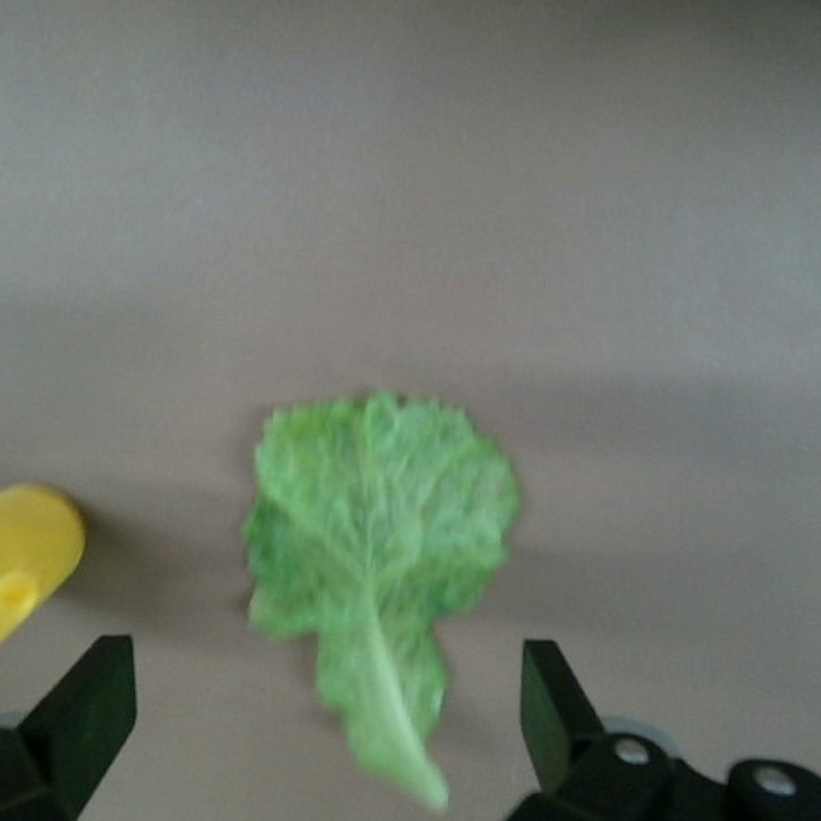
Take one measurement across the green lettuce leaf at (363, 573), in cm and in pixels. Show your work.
Physical span ≈ 13.6 cm
Edge pixels: (332, 708), (405, 402)
Span in pixels = √((405 - 332)² + (708 - 402)²) = 315 px
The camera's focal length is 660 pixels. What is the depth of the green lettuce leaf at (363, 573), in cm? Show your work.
Distance from the camera = focal length · physical span / span in pixels = 660 · 13.6 / 315 = 28.5 cm
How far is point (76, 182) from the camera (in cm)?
26.6
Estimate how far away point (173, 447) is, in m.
0.285
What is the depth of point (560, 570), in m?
0.293
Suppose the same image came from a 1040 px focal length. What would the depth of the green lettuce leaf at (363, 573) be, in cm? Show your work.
Distance from the camera = focal length · physical span / span in pixels = 1040 · 13.6 / 315 = 44.9 cm
